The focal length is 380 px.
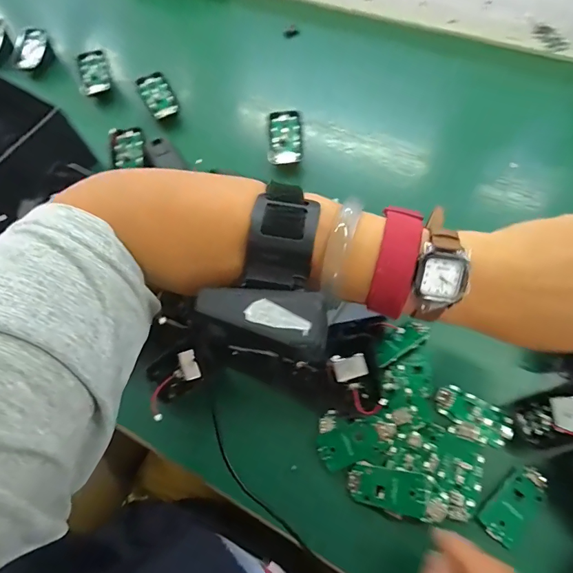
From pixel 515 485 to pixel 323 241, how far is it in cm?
28.1

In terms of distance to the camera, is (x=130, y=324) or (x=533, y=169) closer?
(x=130, y=324)

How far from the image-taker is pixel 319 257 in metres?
0.203

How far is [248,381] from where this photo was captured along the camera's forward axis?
0.361 metres

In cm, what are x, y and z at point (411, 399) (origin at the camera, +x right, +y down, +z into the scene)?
(11.2, 10.1, 34.1)

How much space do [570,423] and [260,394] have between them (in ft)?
0.868

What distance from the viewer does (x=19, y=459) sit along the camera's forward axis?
0.489 feet

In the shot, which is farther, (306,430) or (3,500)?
(306,430)

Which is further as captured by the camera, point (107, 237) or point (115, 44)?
point (115, 44)

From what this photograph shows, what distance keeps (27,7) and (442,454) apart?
5.096ft

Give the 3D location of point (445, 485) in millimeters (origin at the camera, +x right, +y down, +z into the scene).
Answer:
(133, 167, 320)

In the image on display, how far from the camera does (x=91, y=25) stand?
4.124 ft

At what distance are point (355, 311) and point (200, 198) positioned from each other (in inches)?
7.78

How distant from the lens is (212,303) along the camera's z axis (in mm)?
204

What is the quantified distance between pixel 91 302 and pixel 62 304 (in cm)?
1.2

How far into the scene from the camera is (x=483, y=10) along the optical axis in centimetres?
60.3

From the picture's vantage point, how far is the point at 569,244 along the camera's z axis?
18.9 centimetres

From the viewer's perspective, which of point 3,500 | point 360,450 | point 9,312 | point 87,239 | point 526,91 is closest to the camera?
point 3,500

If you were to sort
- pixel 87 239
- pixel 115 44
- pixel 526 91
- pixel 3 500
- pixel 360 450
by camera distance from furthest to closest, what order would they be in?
pixel 115 44, pixel 526 91, pixel 360 450, pixel 87 239, pixel 3 500

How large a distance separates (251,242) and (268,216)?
0.017 meters

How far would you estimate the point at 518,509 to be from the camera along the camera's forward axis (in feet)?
1.014

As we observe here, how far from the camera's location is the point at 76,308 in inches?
6.91

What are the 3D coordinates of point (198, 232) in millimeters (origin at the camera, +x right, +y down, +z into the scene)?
(-47, -29, 205)
